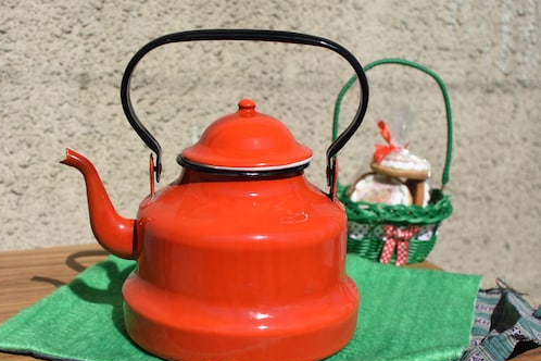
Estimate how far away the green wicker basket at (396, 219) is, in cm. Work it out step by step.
Endpoints: (393, 58), (393, 264)
Real span ≈ 33.2 cm
Span in the image = 264 - 58 = 206 px
Focal length ≈ 690 px
Depth = focal length × real span / span in the image = 690 × 33.2 / 206 = 111.2 cm
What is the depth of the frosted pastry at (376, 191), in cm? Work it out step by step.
Endpoints: (349, 193), (412, 199)
Real span ≈ 10.4 cm
Span in the image = √((412 - 349)² + (199 - 193)²) = 63 px
Depth = focal length × real span / span in the image = 690 × 10.4 / 63 = 113.9 cm
